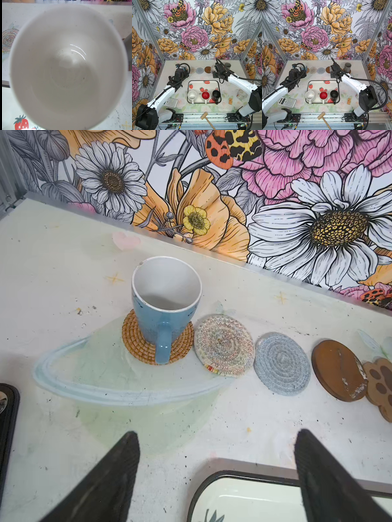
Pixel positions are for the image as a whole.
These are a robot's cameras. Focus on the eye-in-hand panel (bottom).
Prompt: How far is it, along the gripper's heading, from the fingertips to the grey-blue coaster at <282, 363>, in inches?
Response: 9.6

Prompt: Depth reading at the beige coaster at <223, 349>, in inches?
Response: 14.1

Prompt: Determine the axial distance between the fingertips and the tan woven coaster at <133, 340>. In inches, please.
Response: 8.5

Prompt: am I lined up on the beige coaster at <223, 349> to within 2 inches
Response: No

